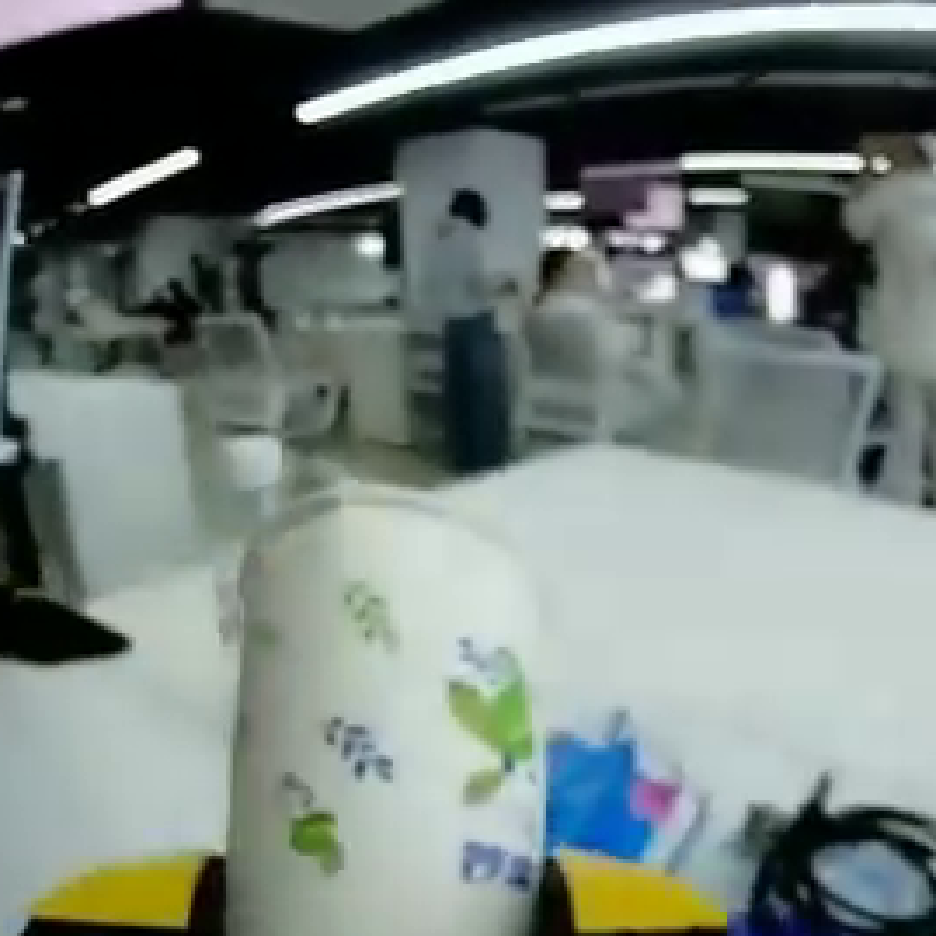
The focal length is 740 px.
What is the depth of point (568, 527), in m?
0.765
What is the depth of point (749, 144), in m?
4.381
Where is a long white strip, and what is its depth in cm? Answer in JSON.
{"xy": [899, 19], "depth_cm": 226.1}
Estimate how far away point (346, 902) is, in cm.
8.9
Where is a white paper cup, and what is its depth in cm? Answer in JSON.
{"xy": [387, 774], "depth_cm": 9.9}
